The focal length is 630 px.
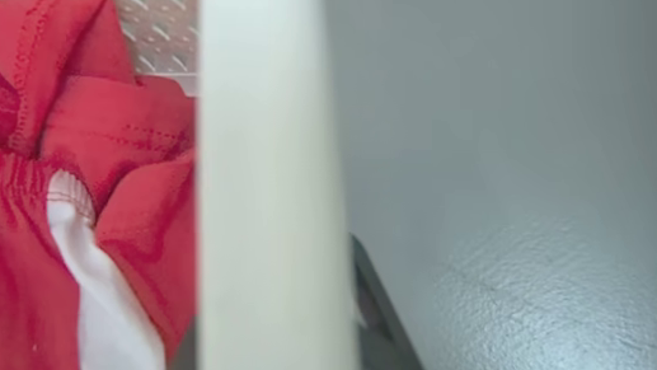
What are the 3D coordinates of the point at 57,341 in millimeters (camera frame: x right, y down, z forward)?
(-55, 32, 123)

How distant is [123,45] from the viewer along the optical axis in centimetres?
14.8

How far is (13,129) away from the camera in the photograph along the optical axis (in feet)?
0.469

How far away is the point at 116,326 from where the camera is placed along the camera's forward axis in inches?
4.91

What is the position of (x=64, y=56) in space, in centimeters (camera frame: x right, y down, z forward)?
(-5.9, -2.9, 13.7)

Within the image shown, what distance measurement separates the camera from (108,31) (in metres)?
0.141

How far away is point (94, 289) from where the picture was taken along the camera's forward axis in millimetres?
125

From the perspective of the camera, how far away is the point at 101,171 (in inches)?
5.45

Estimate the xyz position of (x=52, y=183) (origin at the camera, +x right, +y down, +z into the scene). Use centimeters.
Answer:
(-6.0, 0.0, 13.3)

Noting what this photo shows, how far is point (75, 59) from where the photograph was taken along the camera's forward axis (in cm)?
14.1

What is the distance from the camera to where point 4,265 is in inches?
4.81

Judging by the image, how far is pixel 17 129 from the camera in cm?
14.2

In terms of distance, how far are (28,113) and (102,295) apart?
0.155 feet
